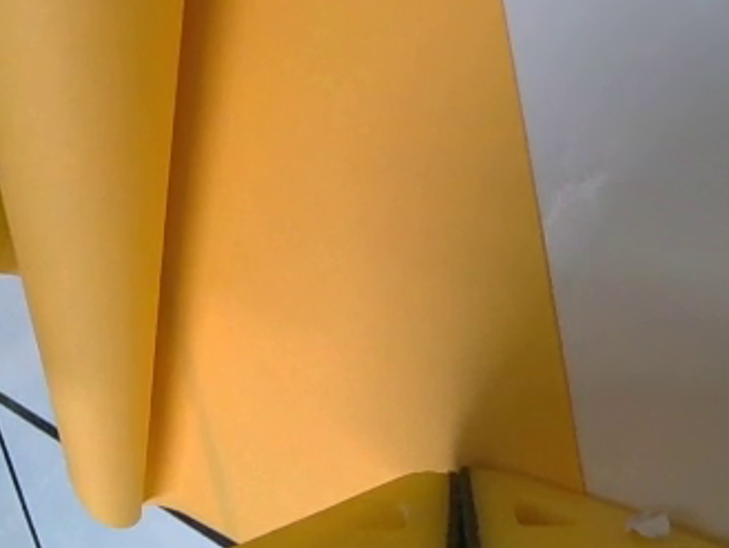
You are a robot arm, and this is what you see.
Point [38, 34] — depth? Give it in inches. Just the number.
3
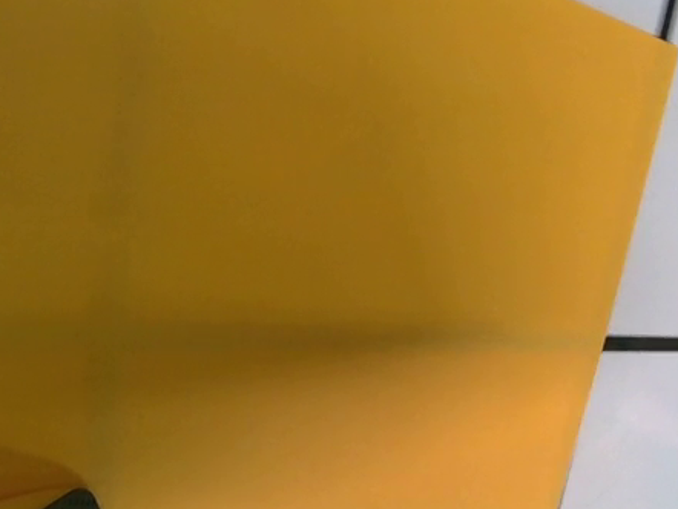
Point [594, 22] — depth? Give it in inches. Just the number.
4
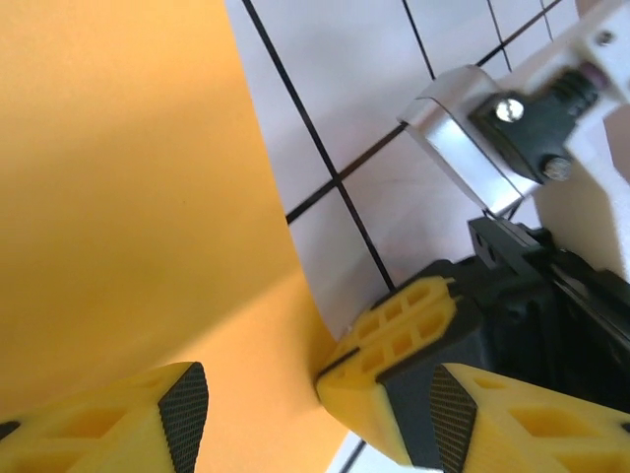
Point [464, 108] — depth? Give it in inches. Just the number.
4
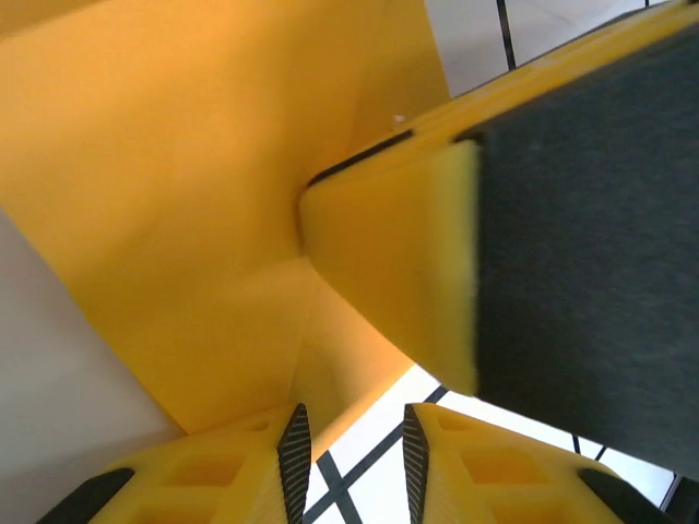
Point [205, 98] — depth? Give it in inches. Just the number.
3
